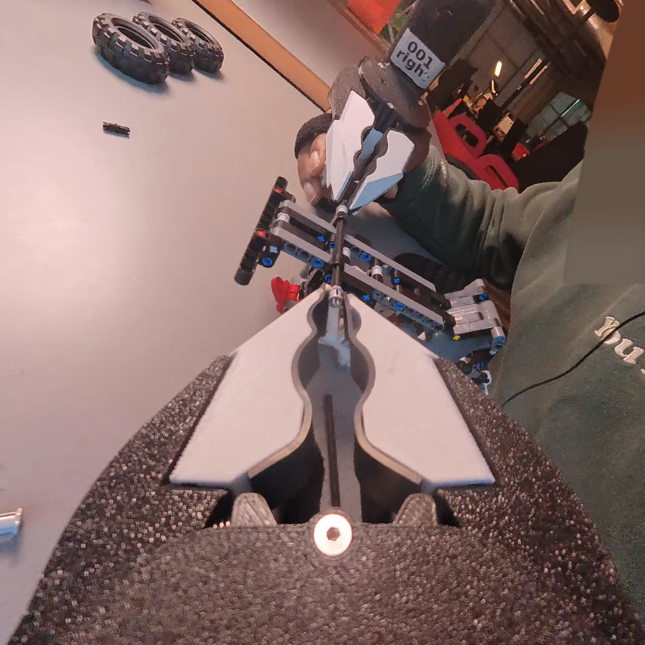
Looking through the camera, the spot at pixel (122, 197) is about two hundred sixteen millimetres away.
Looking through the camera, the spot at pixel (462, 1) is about two hundred fifteen millimetres away.
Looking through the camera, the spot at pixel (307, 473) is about seventy-four millimetres away.
